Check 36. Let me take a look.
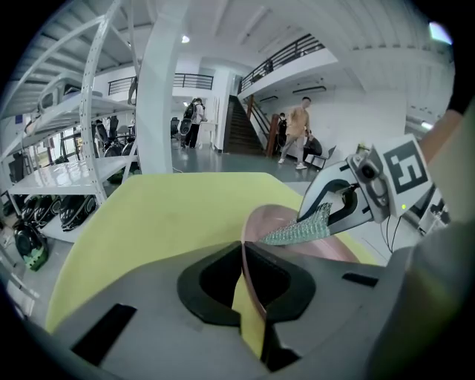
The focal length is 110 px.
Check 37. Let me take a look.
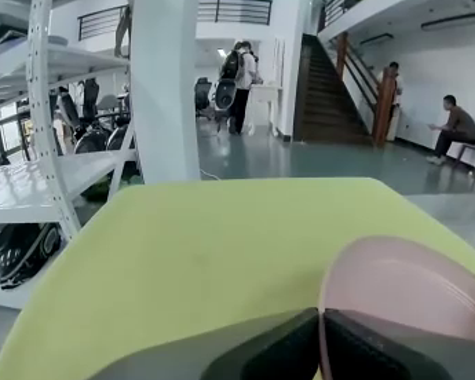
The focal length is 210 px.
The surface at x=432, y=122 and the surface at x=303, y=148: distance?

Approximately 2.57 m.

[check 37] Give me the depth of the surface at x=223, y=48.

Approximately 5.39 m.

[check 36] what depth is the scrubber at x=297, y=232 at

Approximately 0.12 m.

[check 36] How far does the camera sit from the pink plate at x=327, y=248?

Approximately 0.15 m.

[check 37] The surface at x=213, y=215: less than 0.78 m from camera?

Yes.

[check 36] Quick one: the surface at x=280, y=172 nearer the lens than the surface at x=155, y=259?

No.

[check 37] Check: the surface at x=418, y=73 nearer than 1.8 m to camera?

No.

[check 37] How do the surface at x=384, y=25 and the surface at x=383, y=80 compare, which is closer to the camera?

The surface at x=383, y=80.

